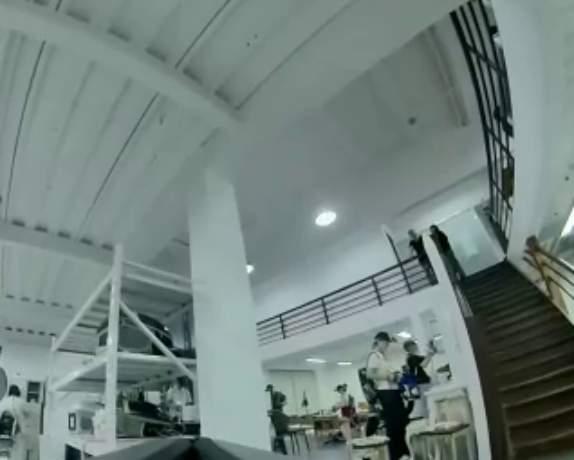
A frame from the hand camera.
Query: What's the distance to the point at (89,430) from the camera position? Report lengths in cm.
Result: 129.4 centimeters
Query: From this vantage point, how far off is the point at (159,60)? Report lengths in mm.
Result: 1435 millimeters
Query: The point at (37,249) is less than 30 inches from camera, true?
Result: no
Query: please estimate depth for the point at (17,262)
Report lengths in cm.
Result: 217.7 centimeters
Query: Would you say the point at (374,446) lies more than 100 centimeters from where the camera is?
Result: yes
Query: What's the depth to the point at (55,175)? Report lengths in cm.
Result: 169.9 centimeters
